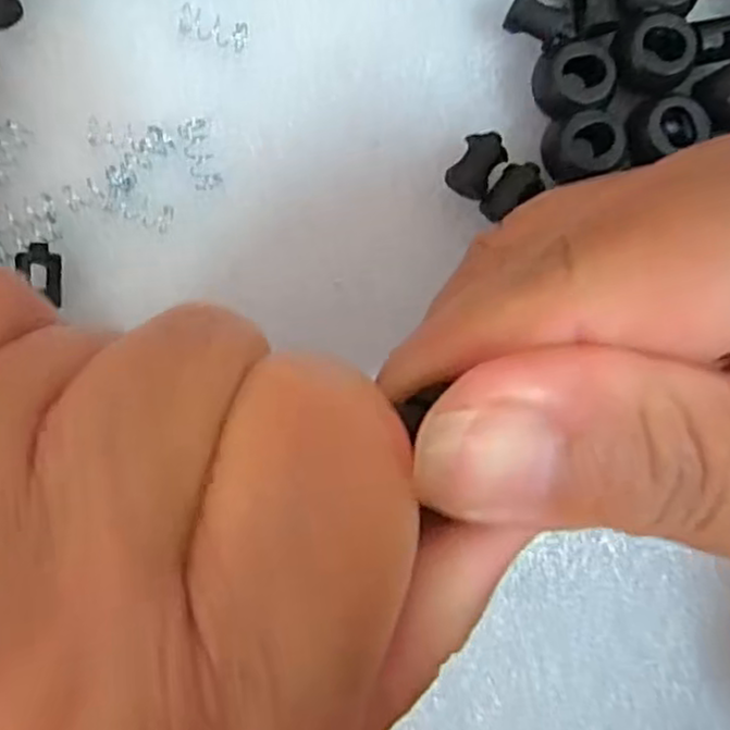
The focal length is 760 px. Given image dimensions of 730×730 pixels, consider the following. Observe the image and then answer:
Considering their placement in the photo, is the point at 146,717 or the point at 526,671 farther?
the point at 526,671

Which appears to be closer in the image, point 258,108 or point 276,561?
point 276,561

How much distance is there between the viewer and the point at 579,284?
0.317 ft

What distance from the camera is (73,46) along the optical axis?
169mm

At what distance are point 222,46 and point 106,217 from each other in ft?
0.157

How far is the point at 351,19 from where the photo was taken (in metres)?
0.175

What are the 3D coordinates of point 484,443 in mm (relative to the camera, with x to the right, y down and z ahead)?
(13, 9, 88)

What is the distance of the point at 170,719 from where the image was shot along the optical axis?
71 mm

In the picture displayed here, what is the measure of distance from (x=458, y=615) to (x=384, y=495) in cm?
2.7

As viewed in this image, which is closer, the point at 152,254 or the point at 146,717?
the point at 146,717

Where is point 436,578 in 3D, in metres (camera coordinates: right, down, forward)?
(0.009, 0.027, 0.101)

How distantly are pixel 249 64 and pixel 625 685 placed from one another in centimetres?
16.6

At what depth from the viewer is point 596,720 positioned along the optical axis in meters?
0.182

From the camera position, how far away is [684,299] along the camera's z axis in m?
0.093

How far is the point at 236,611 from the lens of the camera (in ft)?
0.245

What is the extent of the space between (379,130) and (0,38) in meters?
0.092

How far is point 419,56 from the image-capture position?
176 mm

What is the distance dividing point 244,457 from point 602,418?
0.137ft

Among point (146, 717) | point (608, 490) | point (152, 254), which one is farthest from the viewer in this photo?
point (152, 254)

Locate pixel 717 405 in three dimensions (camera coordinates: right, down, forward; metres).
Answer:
(0.041, 0.004, 0.092)

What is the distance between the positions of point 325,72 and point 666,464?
0.408ft

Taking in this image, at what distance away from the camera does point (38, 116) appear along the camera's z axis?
169 mm

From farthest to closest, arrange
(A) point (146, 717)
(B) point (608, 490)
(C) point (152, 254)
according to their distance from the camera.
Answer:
(C) point (152, 254) > (B) point (608, 490) > (A) point (146, 717)
